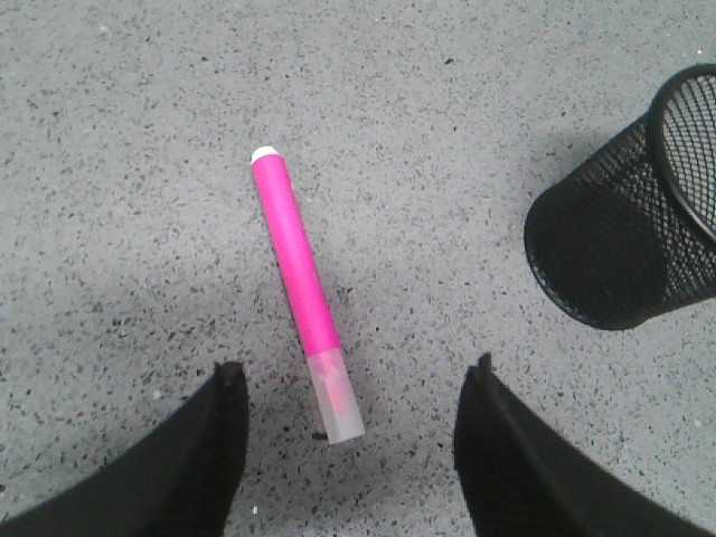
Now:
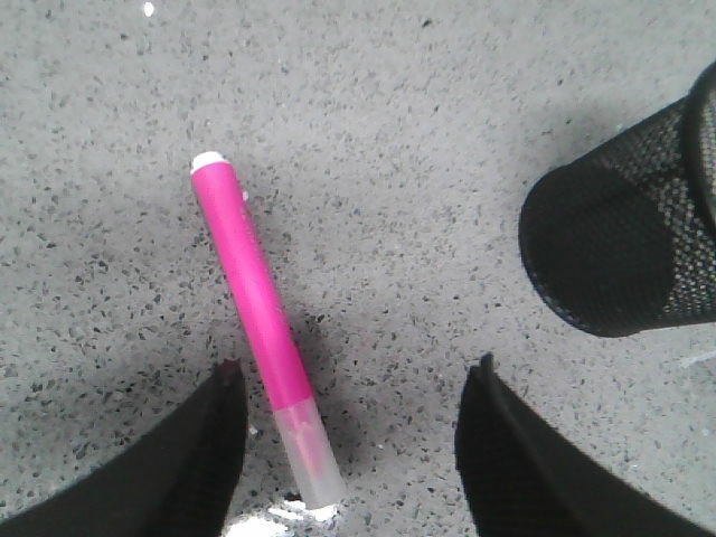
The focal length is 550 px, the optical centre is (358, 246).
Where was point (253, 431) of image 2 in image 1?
[288, 377]
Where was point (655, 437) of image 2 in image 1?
[648, 423]
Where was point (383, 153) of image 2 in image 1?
[408, 161]
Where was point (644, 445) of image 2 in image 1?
[639, 429]
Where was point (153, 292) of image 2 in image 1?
[214, 256]
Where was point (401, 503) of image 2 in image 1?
[413, 453]
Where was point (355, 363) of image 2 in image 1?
[377, 329]
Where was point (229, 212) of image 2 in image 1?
[280, 193]
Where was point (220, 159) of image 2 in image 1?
[275, 152]
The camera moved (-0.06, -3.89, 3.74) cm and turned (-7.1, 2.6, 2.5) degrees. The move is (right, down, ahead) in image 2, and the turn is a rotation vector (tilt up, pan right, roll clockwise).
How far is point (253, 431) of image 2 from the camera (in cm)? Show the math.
Same point in image 1: (288, 377)
Lens distortion: small
With the camera's turn undone = (288, 377) rotated by (7.1, -2.6, -2.5) degrees = (268, 311)
Parallax in y = 311 - 431 = -120 px
Pixels from centre = 311 - 246 = 65 px
Depth = (focal length × move down - pixels from centre × move ahead) / parallax = (550 × (-3.89) - 65 × 3.74) / (-120) = (-2139.5 - 243.1) / (-120) = -2382.6 / (-120) = 19.9 cm
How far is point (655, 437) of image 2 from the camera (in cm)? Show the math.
Same point in image 1: (648, 423)
Lens distortion: small
With the camera's turn undone = (648, 423) rotated by (7.1, -2.6, -2.5) degrees = (614, 336)
Parallax in y = 336 - 437 = -101 px
Pixels from centre = 336 - 246 = 90 px
Depth = (focal length × move down - pixels from centre × move ahead) / parallax = (550 × (-3.89) - 90 × 3.74) / (-101) = (-2139.5 - 336.6) / (-101) = -2476.1 / (-101) = 24.5 cm
